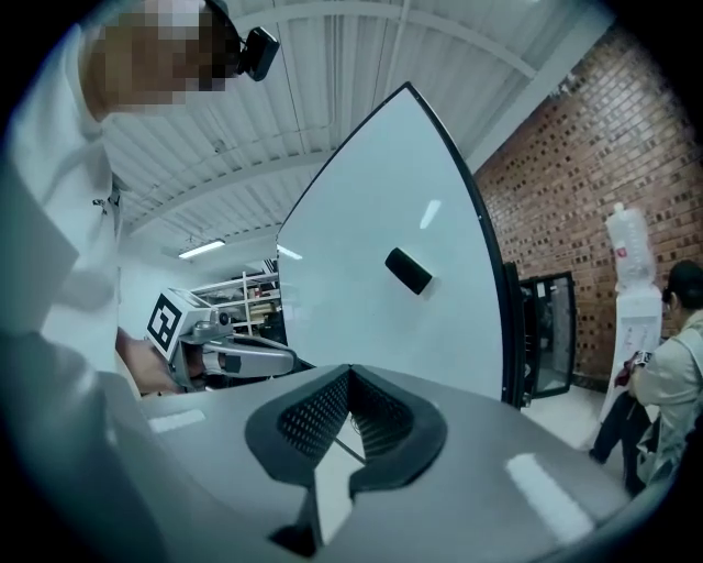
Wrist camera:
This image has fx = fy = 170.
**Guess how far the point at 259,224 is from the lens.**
Roughly 3468 millimeters from the viewpoint.

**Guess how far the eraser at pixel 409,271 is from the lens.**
Roughly 346 millimeters from the viewpoint.

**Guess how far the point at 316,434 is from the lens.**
Roughly 68 millimeters from the viewpoint.

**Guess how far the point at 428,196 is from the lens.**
Roughly 330 millimeters from the viewpoint.

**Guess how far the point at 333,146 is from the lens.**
Roughly 1889 millimeters from the viewpoint.

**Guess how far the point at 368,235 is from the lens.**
Roughly 477 millimeters from the viewpoint.

